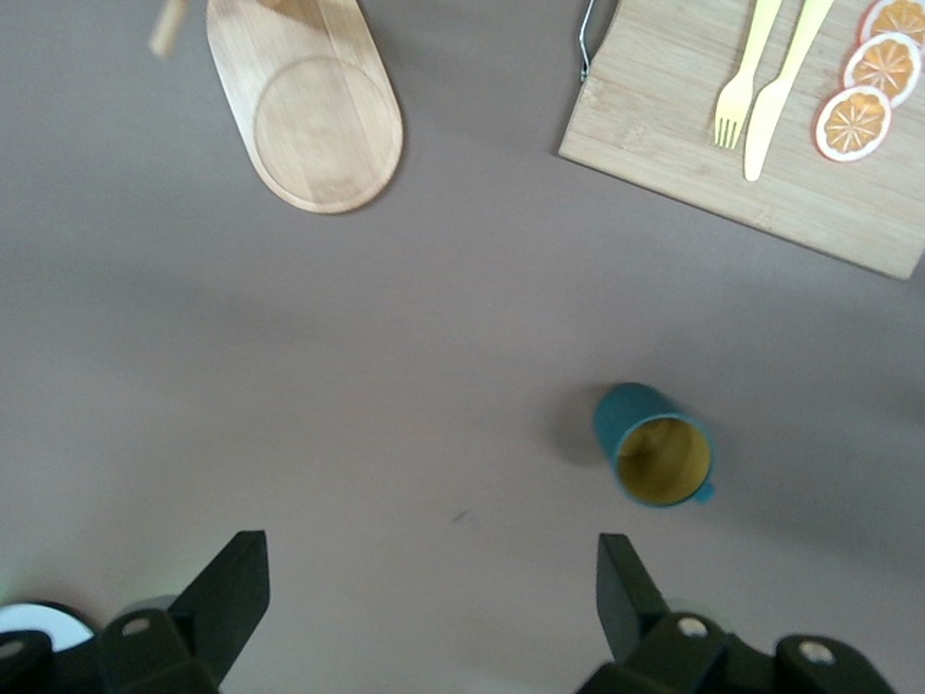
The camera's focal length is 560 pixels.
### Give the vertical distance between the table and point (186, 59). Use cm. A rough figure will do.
0 centimeters.

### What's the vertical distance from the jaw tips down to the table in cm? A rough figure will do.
37 centimeters.

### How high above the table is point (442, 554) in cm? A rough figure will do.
0 centimeters.

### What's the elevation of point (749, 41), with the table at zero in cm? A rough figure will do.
2 centimeters.

